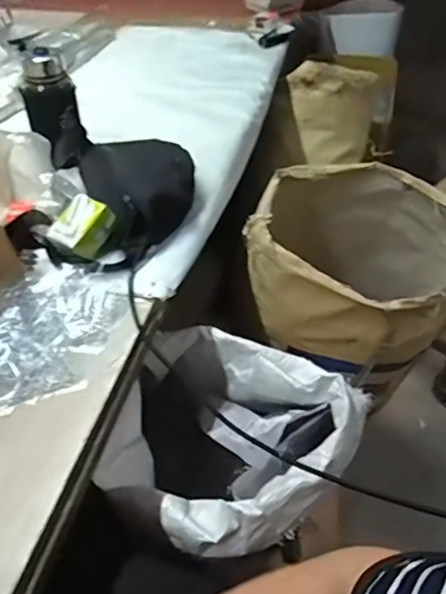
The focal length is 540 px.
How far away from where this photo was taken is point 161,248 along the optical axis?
0.72 meters

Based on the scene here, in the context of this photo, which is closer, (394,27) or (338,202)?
(338,202)

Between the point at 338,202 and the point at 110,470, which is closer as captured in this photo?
the point at 110,470

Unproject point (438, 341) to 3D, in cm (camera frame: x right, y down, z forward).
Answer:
(58.4, 12.1, 146.3)

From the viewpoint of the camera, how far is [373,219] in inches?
41.73

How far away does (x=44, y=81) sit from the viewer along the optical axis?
83.3 centimetres

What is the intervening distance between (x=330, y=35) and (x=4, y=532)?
244.3 centimetres

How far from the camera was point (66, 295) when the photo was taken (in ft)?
2.08

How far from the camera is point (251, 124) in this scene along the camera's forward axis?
1.06 m

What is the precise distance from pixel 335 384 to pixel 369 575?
301 millimetres

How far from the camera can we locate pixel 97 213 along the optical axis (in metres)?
0.68

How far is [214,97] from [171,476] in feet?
2.63

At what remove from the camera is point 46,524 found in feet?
1.46

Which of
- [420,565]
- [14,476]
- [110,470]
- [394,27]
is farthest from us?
[394,27]

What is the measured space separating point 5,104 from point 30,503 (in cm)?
87.1

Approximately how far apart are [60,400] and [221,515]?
21.0cm

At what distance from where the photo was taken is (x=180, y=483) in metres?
0.77

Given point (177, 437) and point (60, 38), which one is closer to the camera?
point (177, 437)

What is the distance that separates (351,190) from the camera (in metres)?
1.04

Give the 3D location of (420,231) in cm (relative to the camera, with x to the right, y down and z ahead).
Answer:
(37.5, -12.4, 102.1)

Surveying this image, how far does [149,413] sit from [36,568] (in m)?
0.40

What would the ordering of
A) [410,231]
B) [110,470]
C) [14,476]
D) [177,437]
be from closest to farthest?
[14,476]
[110,470]
[177,437]
[410,231]

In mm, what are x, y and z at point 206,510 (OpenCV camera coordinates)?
(-19, 239, 606)
